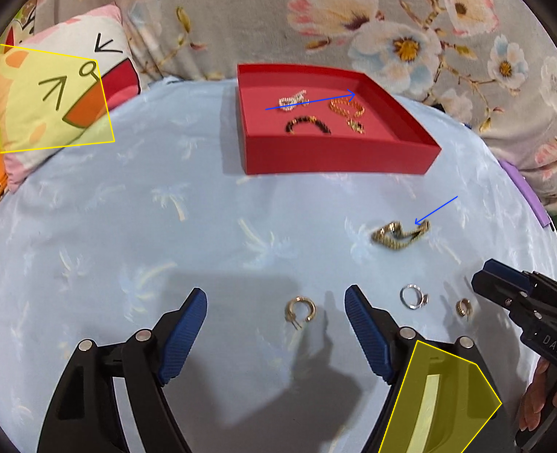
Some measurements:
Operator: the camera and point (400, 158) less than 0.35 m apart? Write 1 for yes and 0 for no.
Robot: 1
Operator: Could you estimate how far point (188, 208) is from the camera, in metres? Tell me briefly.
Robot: The camera is separated from point (188, 208) by 0.182 m.
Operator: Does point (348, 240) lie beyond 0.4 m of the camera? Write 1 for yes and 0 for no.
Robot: 0
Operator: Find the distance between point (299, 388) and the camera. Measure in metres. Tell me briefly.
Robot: The camera is separated from point (299, 388) by 0.104 m.
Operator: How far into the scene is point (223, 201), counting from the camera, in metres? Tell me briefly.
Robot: In camera coordinates, point (223, 201) has a depth of 0.191 m.
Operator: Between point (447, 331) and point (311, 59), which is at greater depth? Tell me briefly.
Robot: Of point (447, 331) and point (311, 59), the one with the larger depth is point (311, 59).
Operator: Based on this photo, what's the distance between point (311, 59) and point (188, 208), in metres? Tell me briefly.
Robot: In the real scene, point (311, 59) and point (188, 208) are separated by 0.431 m, point to point.
